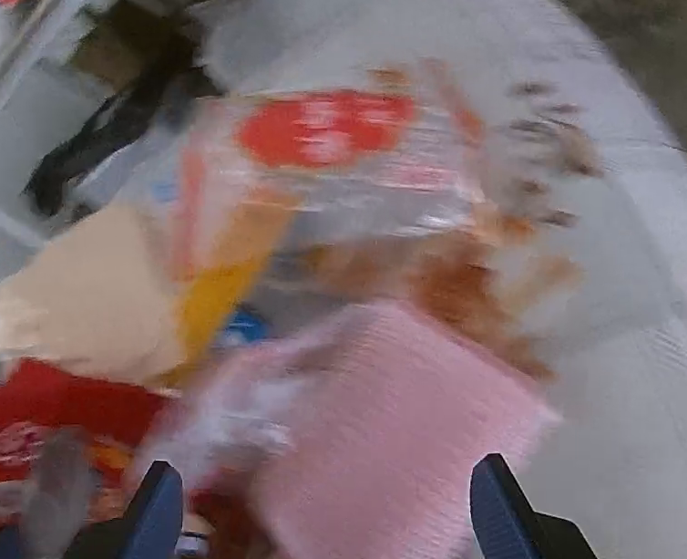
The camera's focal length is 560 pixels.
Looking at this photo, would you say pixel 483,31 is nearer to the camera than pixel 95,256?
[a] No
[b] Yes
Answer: a
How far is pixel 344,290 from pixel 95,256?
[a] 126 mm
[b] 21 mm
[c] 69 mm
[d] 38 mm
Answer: a
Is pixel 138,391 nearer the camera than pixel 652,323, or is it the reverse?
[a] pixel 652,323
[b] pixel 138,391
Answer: a
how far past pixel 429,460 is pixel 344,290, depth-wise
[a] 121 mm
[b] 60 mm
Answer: a
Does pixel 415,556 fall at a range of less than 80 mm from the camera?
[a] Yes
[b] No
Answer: b
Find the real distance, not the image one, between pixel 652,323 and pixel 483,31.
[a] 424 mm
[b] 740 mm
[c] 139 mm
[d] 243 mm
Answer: d
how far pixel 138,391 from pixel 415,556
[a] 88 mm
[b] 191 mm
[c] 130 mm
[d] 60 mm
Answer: c
